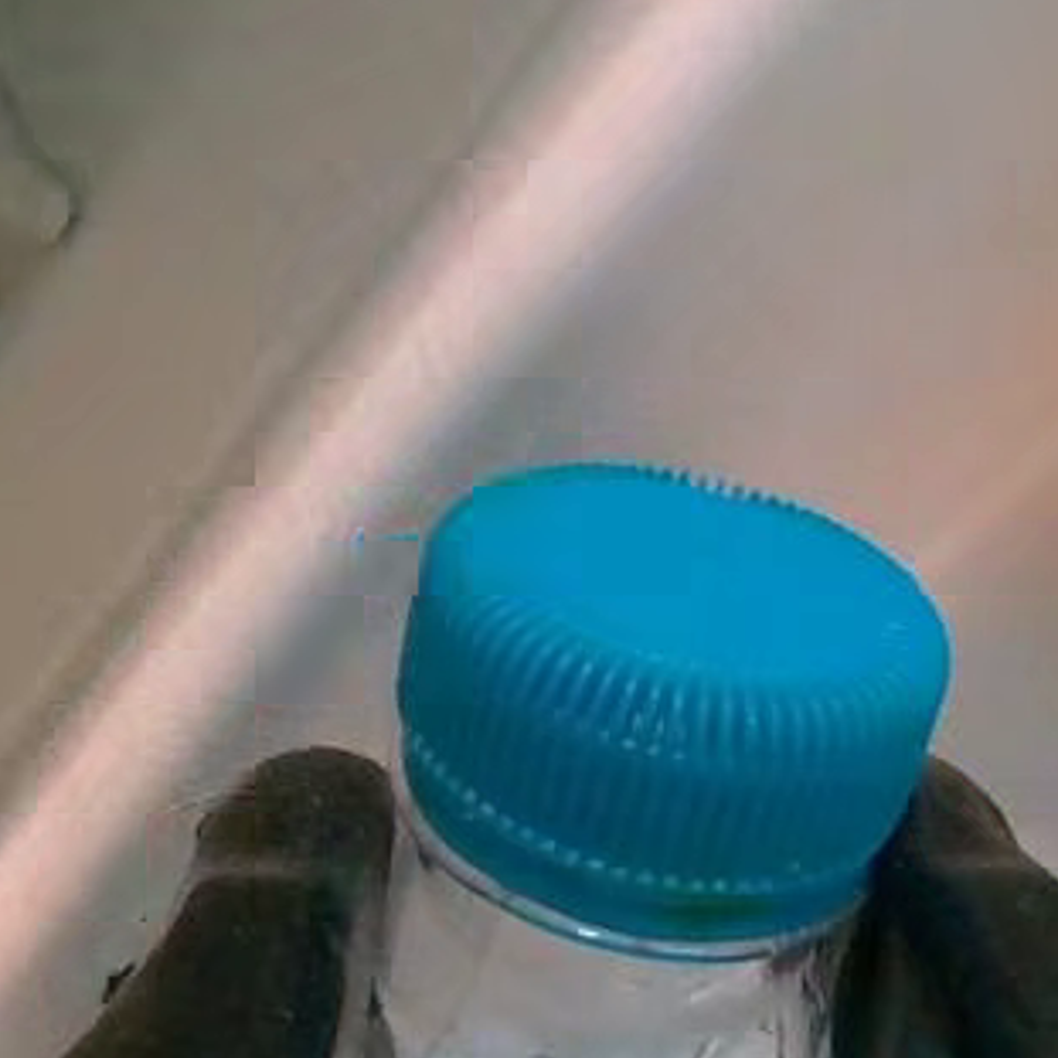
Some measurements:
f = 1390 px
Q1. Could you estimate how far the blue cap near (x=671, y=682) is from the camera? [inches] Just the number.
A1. 2.7

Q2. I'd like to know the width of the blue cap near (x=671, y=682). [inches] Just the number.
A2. 1.1

